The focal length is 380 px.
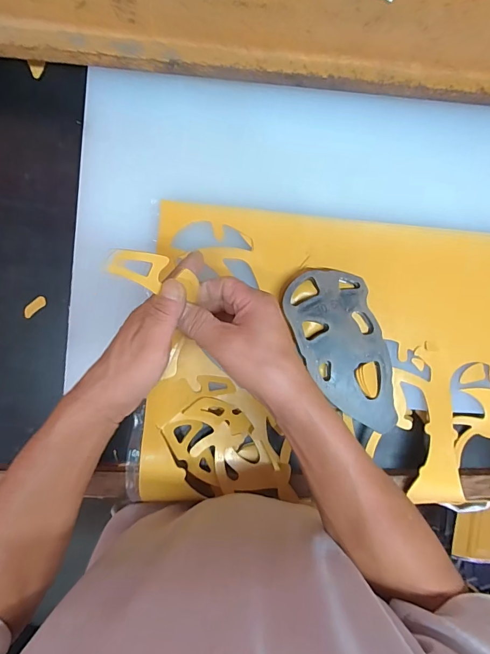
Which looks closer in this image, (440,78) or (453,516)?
(440,78)

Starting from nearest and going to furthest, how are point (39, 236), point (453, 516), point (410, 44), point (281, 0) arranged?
point (281, 0) → point (410, 44) → point (39, 236) → point (453, 516)

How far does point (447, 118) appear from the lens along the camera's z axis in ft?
2.140

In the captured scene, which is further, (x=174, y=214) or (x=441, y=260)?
(x=441, y=260)

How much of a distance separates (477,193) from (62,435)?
72.0 cm

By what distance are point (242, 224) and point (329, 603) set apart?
1.371 feet

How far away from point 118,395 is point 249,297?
0.445 feet

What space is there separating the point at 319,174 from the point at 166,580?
27.08 inches

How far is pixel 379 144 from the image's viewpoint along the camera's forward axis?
2.277 ft

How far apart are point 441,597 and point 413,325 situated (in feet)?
1.079

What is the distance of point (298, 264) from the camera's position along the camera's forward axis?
1.677 feet

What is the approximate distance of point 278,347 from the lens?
32.0 cm

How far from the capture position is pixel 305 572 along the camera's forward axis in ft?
0.977

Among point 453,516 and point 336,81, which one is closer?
point 336,81

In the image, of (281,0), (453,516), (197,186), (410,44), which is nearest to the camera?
(281,0)

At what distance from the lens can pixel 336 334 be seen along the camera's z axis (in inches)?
19.37

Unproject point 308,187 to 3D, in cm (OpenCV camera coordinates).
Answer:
(12.5, -27.3, 73.7)

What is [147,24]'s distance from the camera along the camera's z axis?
1.390 feet

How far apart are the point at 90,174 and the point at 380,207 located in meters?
0.522

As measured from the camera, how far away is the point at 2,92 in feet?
1.686

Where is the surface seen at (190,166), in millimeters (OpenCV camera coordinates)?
(-92, -270, 636)

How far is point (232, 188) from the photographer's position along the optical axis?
2.292 feet

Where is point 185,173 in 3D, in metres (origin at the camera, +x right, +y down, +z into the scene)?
(-0.100, -0.258, 0.637)
